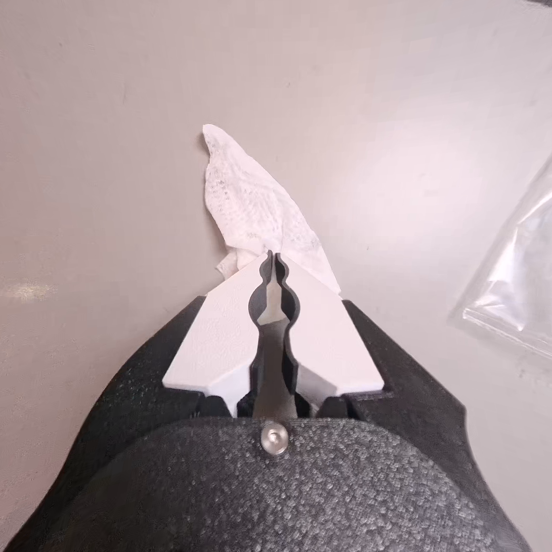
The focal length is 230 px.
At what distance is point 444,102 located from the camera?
0.469 feet

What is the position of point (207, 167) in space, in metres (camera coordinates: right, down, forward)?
(-0.046, -0.074, 0.157)

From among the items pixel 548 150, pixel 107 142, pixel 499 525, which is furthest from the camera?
pixel 107 142

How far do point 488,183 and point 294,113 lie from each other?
129 mm

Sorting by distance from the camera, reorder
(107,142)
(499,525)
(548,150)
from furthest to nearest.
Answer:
1. (107,142)
2. (548,150)
3. (499,525)

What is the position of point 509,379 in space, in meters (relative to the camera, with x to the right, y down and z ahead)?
(0.149, 0.066, 0.148)

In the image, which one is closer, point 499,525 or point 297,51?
point 499,525

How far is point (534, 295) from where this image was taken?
0.140 metres

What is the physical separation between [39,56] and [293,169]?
0.203 meters

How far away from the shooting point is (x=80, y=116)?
0.168m

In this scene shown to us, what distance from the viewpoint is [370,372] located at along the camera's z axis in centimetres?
6.7

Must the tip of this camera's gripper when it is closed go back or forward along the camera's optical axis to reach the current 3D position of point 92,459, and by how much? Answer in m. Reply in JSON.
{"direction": "back", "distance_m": 0.103}

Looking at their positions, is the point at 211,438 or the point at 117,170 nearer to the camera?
the point at 211,438

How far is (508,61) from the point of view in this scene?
0.453 ft

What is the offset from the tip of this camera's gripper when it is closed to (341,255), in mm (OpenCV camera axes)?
(44, 1, 2)

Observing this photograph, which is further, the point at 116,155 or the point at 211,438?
the point at 116,155

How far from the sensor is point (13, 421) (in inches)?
7.37

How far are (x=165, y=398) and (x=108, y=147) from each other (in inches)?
7.39

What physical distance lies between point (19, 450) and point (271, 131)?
317mm

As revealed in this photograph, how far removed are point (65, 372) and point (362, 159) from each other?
0.269m

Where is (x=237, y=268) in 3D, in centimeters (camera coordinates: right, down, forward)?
(-2.5, -0.5, 15.3)

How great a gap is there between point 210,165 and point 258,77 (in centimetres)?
6.6

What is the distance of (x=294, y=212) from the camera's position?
0.149 meters

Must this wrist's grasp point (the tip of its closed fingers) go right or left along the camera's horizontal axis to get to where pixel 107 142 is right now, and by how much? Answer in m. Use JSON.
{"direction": "left", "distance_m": 0.121}

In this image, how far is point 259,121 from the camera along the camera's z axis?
0.510 ft

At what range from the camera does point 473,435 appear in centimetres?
15.2

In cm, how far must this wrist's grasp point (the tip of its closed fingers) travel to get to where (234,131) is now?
8.8
